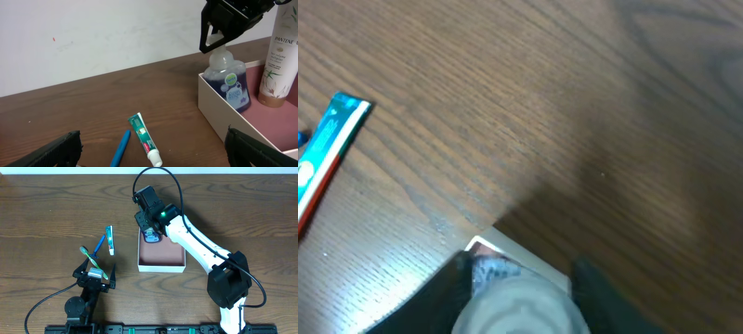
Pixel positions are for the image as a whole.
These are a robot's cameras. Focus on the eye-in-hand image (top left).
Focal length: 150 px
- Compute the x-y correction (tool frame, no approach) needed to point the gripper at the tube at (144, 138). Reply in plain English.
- 0.9 cm to the left and 14.5 cm down to line up with the tube at (144, 138).
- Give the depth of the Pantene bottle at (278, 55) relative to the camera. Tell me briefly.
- 27.4 cm, roughly.
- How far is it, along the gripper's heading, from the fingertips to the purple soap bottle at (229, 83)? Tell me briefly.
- Around 17.2 cm to go.
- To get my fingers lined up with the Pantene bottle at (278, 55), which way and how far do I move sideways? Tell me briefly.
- Looks like 23.7 cm to the right.
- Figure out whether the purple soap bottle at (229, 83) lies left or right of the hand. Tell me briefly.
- Pretty sure it's right.
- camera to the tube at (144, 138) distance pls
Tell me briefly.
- The camera is 28.2 cm from the tube at (144, 138).
